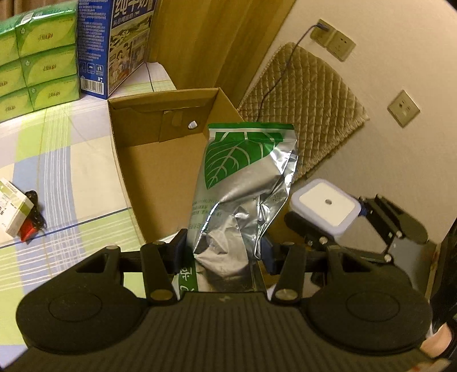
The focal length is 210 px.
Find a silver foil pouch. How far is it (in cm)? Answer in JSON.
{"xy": [250, 160], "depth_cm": 12.3}
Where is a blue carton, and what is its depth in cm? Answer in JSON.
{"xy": [113, 29], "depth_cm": 28.7}
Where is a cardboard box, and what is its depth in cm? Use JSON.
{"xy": [159, 152], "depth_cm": 39.5}
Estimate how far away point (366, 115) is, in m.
0.497
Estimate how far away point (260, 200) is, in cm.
11.9
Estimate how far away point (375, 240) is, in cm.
59.7
